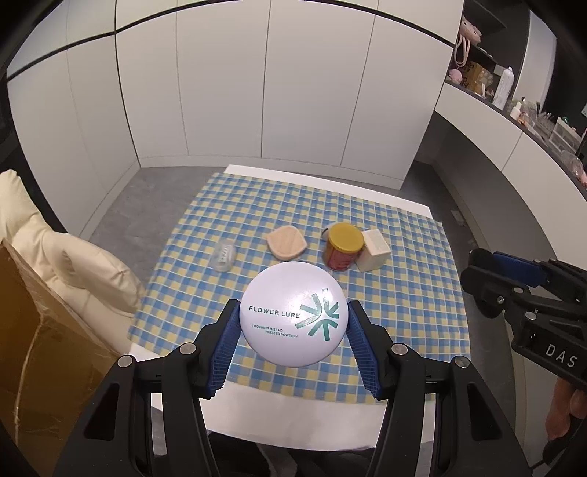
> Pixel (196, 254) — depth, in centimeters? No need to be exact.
36 centimeters.
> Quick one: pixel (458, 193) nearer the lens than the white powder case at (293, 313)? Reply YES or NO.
NO
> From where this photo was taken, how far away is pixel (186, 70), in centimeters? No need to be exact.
Roughly 79 centimeters.
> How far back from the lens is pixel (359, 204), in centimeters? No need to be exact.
Roughly 49 centimeters from the viewpoint.
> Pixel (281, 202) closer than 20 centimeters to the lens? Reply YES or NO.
NO
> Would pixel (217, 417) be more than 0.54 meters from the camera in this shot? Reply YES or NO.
NO
